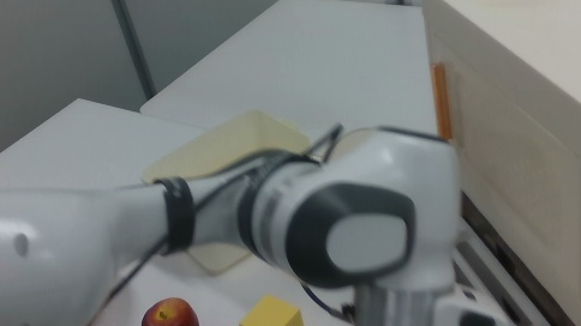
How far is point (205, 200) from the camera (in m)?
0.63
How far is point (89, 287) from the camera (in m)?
0.47
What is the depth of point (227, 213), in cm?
64.0
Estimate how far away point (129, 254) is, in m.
0.58
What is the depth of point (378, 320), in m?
0.61
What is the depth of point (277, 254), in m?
0.57
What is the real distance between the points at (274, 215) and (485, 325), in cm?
20.9
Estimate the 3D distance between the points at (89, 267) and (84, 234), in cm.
2.2
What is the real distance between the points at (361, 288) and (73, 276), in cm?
26.7
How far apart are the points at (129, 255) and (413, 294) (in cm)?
23.5
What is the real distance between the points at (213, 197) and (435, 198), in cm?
18.8
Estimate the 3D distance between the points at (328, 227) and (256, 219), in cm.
7.6
